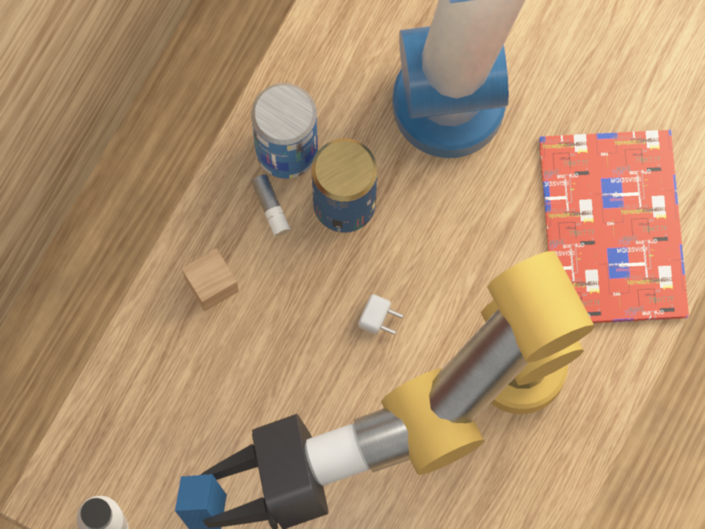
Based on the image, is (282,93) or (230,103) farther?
(230,103)

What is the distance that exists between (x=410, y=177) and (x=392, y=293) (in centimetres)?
12.8

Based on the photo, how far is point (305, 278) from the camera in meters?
2.409

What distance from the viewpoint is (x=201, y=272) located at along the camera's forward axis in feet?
7.770

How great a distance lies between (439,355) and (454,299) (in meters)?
0.062

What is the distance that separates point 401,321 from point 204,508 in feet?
1.052

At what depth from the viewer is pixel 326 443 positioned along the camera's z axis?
7.225 feet

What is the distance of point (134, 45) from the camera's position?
121.62 inches

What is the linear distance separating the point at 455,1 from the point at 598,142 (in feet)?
2.309

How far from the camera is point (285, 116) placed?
2.328m

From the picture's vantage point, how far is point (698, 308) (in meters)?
3.149

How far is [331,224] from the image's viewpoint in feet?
7.868

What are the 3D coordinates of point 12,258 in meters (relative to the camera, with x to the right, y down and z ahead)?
(-0.446, -0.007, 3.034)

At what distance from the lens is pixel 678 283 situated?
2399mm

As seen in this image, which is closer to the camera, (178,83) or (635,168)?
(635,168)

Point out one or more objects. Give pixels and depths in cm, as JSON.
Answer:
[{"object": "block", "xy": [199, 500], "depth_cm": 221.6}, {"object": "bottle", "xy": [100, 514], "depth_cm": 224.0}]

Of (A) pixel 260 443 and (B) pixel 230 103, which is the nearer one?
(A) pixel 260 443

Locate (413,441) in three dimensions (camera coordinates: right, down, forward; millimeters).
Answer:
(57, 167, 2179)
